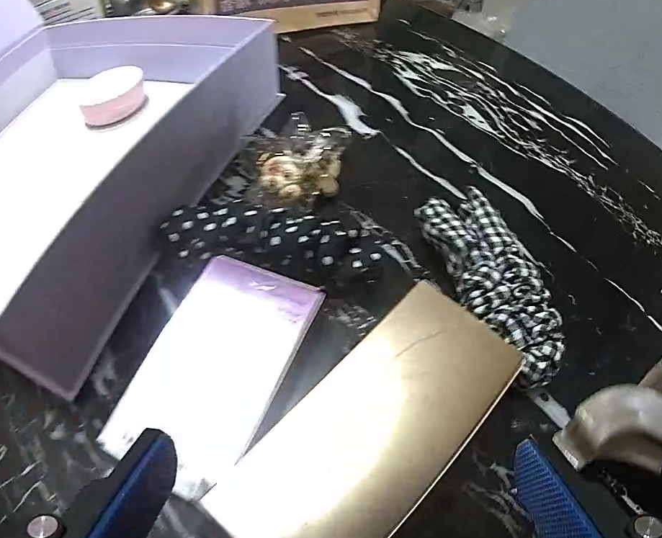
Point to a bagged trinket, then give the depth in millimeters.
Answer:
(297, 168), 190 millimeters

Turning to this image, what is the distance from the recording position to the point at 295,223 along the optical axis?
0.582ft

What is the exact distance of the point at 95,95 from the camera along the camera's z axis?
0.25m

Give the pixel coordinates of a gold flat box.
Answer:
(373, 456)

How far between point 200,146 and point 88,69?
0.641 feet

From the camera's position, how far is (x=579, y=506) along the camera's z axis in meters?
0.07

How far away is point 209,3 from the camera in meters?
0.29

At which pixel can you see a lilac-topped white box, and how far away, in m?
[215,370], 0.149 m

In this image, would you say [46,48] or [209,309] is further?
[46,48]

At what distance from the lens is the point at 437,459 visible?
11.2 cm

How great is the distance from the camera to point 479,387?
0.12m

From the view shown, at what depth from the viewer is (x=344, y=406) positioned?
4.74 inches

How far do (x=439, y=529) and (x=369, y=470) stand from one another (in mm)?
50

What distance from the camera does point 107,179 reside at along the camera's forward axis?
15.1 cm

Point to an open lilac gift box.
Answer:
(171, 161)

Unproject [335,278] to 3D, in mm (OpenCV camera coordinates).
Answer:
(2, 4, 176)

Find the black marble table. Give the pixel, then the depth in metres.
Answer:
(488, 147), 0.255 metres

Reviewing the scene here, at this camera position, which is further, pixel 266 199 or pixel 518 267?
pixel 266 199

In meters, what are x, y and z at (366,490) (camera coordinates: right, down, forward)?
(0.009, 0.058, 0.106)

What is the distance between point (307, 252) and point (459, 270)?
0.203 ft

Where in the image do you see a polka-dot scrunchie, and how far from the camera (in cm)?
(265,244), 17.7 cm

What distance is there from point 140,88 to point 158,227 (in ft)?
0.45
